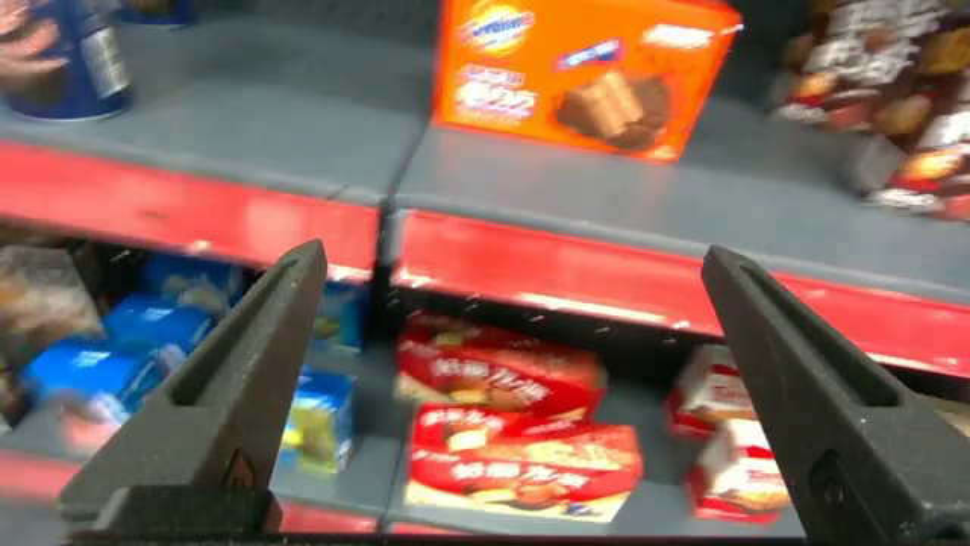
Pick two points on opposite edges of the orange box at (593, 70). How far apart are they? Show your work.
True size ≈ 18.2 cm
Opposite edges: (439, 54), (712, 84)
Size in the image = √((712 - 439)² + (84 - 54)²) = 275 px
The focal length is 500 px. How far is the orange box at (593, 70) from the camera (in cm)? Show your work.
Distance from the camera = focal length × true size / size in the image = 500 × 18.2 / 275 = 33.1 cm
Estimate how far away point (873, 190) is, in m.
0.359
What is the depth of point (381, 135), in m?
0.341
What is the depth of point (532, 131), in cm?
36.2
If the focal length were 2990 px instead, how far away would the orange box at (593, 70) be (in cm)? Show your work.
Distance from the camera = focal length × true size / size in the image = 2990 × 18.2 / 275 = 197.9 cm
